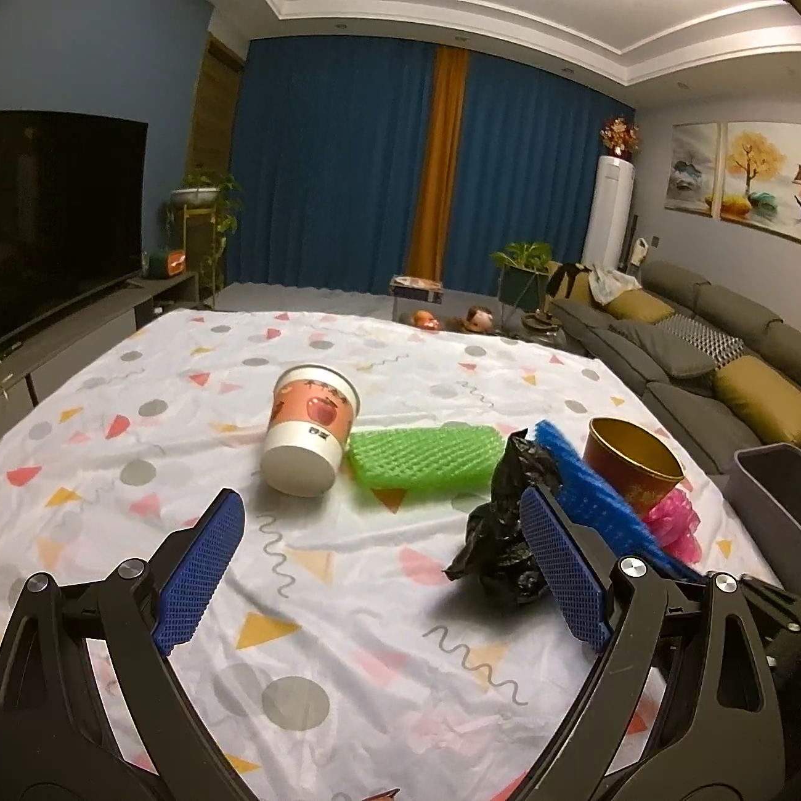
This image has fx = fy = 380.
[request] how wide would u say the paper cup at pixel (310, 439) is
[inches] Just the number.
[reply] 2.3
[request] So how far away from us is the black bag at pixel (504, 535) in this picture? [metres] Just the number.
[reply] 0.179
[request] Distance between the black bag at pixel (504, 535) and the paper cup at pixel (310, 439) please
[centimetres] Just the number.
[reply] 13.0
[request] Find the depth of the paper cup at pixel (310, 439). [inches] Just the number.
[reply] 9.2
